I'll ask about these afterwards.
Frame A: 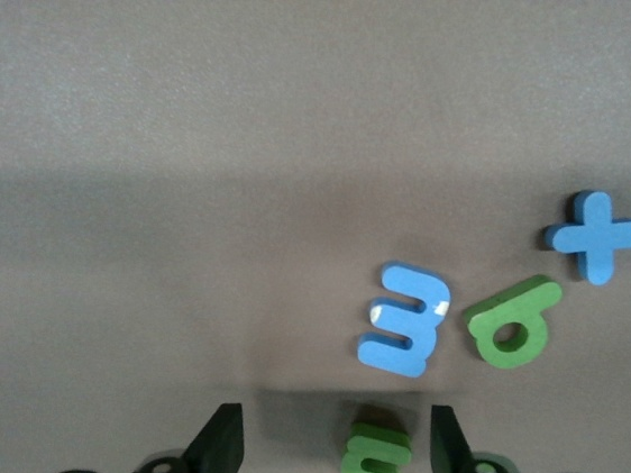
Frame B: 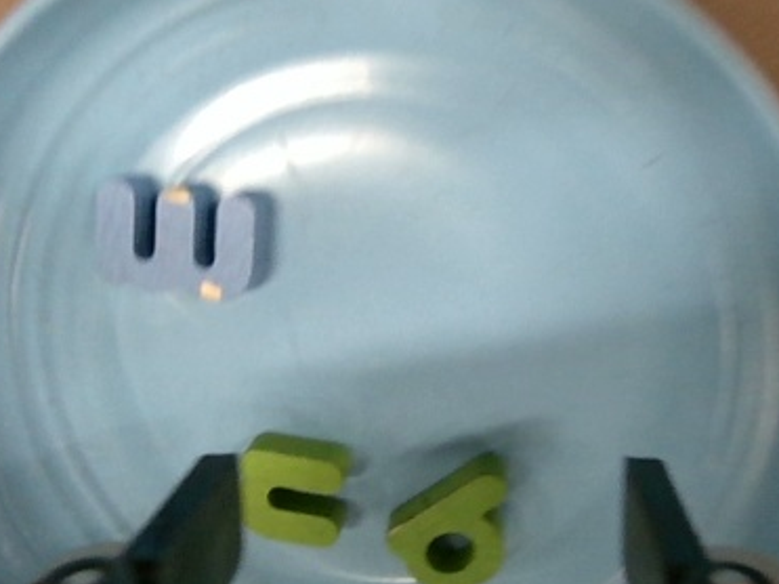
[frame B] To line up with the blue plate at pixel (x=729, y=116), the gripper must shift right.
